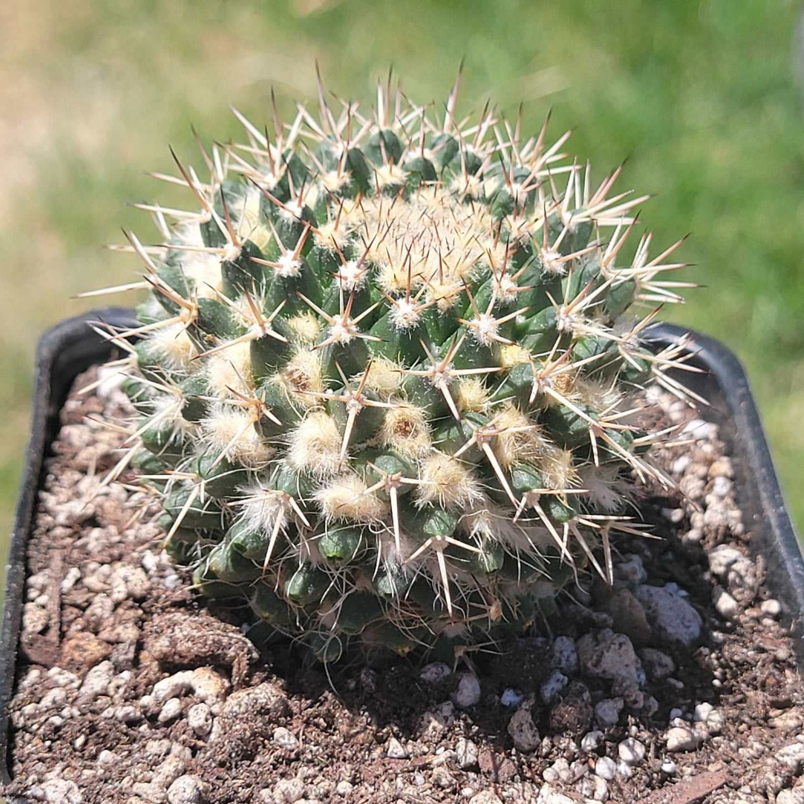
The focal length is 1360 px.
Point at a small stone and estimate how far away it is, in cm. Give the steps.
Location: (670, 613)
Edges: (641, 585), (697, 640)
Apparent span = sqrt((697 - 641)**2 + (640 - 585)**2) = 78 px
True span ~ 1.1 cm
Distance = focal length * true span / apparent span = 1360 * 1.1 / 78 = 19.2 cm
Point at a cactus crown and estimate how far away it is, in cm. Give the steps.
Location: (394, 375)
Edges: (334, 657), (454, 90)
Apparent span = sqrt((454 - 334)**2 + (657 - 90)**2) = 580 px
True span ~ 6.7 cm
Distance = focal length * true span / apparent span = 1360 * 6.7 / 580 = 15.7 cm
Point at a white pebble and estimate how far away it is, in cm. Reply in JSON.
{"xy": [523, 730], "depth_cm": 16.7}
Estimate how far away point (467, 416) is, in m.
0.150
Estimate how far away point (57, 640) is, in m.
0.178
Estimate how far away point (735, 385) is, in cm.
20.9
